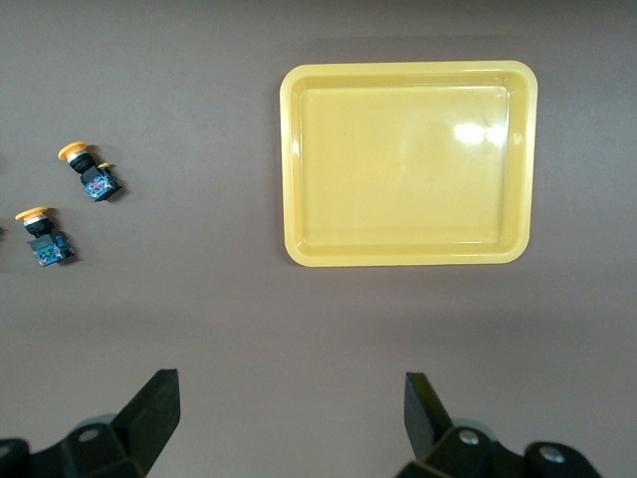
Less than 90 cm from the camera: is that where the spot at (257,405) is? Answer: Yes
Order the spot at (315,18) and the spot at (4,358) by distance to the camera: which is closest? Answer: The nearer one is the spot at (315,18).
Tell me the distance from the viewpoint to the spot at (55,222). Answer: The depth is 55.7 cm.
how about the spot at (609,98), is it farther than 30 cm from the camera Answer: Yes
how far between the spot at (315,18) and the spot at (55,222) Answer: It comes to 46.9 cm.
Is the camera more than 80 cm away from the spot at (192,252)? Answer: No
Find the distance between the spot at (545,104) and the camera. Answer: 52.1 cm from the camera.
